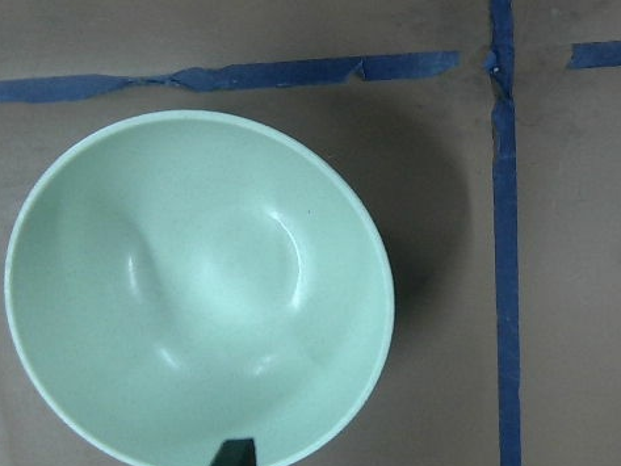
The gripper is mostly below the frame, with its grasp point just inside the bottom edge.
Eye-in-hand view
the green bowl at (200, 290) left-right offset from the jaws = Left by 0.097 m.
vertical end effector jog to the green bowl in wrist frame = Up by 0.023 m.
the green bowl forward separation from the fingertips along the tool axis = 0.108 m.
